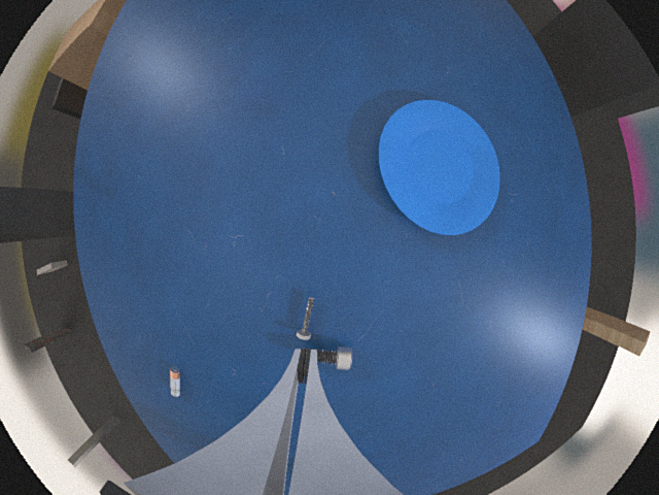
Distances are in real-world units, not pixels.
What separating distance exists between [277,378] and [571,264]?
47.5cm

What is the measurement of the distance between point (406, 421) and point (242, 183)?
0.365m

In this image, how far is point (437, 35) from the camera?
197 millimetres

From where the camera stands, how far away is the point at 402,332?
23.2 cm

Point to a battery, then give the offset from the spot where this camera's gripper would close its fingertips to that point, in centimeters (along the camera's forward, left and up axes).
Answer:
[175,381], offset (11.5, 19.6, -12.4)

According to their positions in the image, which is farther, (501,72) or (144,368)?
(144,368)

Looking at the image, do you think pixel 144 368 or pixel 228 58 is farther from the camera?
pixel 144 368

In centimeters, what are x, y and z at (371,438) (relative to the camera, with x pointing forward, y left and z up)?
(24.9, -6.0, -27.5)

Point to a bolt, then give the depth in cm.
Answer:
(304, 330), 22.1 cm

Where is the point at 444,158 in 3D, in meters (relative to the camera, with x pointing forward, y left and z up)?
(0.211, -0.121, 0.094)

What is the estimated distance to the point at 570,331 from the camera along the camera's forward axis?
0.238m

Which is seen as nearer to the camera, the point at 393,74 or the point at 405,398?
the point at 393,74

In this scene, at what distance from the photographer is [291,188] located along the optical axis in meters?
0.218

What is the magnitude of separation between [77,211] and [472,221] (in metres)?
0.572

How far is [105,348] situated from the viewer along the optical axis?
238 mm

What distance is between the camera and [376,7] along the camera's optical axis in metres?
0.192

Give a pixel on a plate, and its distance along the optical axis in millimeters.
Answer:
[439, 167], 212 millimeters

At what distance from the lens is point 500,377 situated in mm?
242

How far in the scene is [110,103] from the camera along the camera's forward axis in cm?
20.1

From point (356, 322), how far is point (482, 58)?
399mm
